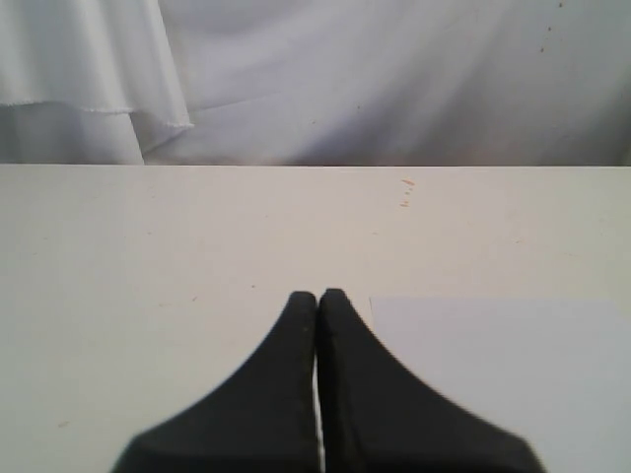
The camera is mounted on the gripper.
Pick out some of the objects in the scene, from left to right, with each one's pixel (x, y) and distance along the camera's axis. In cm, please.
1. white fabric curtain: [333, 82], 79.6 cm
2. white paper sheet: [555, 374], 36.3 cm

